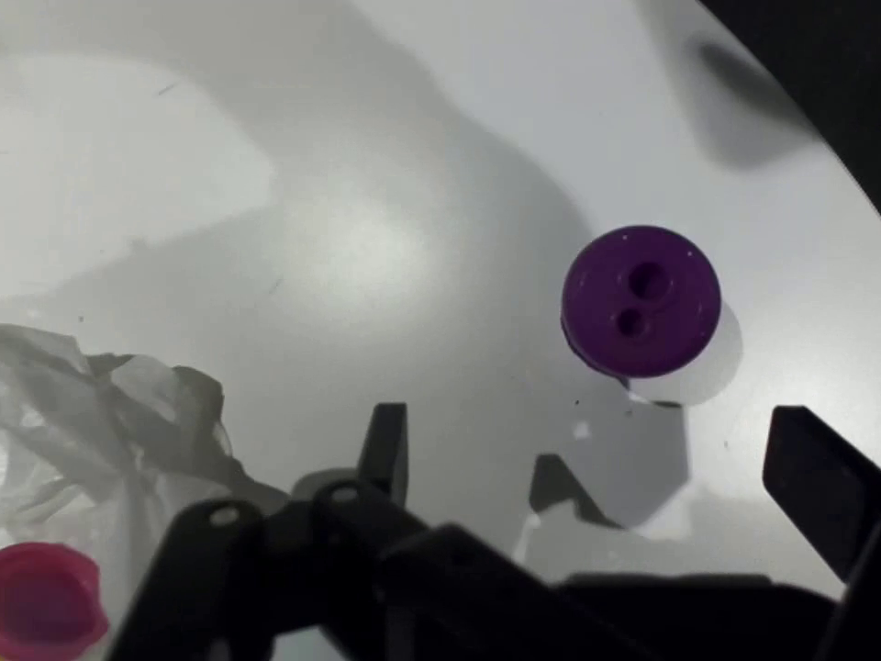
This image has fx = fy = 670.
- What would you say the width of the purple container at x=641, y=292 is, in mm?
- That'd be about 44 millimeters.
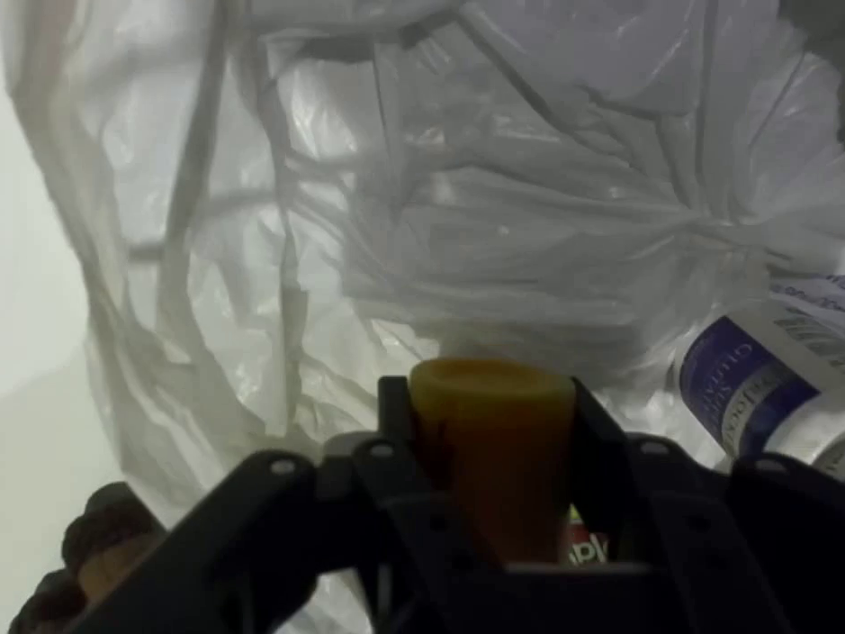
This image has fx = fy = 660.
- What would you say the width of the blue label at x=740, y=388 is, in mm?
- That'd be about 29 millimeters.
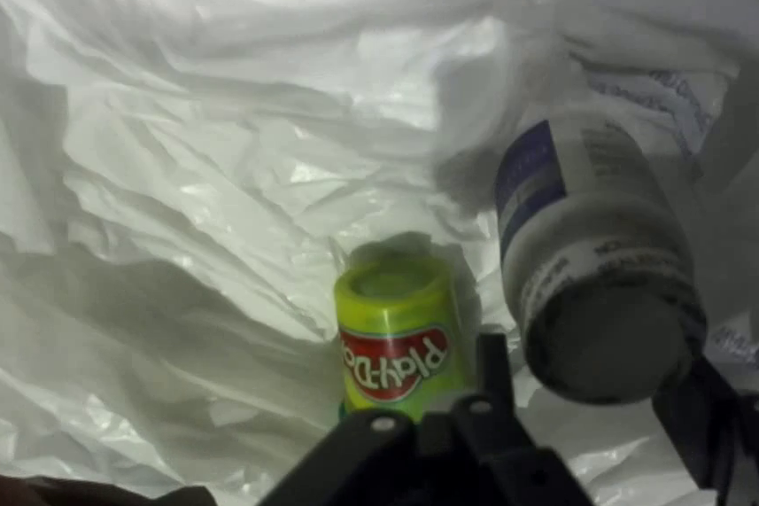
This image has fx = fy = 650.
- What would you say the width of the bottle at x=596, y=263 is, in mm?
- That'd be about 42 millimeters.
